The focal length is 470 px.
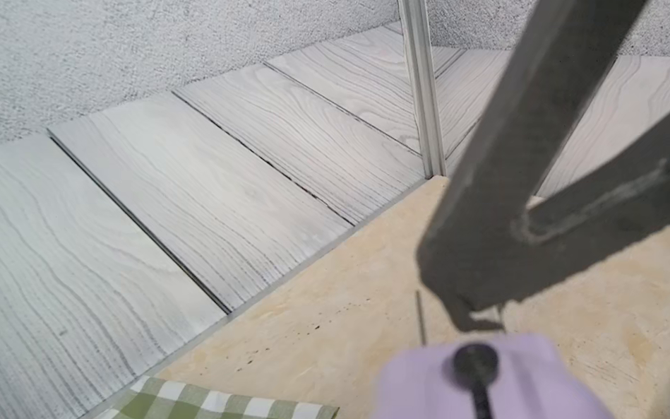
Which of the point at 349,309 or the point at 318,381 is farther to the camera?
the point at 349,309

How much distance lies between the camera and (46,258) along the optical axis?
0.53 metres

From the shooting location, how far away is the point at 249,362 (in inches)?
21.56

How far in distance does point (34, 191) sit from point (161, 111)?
0.438 feet

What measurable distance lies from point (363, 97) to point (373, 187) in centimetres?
13.5

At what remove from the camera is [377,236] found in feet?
2.33

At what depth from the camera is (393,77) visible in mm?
810

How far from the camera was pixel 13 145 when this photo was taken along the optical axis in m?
0.52

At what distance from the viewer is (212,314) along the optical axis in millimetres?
632

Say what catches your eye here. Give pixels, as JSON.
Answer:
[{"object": "black plug", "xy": [476, 361]}]

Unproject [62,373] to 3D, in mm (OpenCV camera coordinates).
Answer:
(-248, 150, 543)

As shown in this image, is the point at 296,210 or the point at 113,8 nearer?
the point at 113,8

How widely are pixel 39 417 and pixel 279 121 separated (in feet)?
1.26

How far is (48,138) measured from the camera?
1.756 ft

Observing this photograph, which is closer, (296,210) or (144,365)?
(144,365)

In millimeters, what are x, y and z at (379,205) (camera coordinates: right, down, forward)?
(82, -4, 815)

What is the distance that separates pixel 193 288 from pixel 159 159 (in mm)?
141

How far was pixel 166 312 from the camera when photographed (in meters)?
0.60
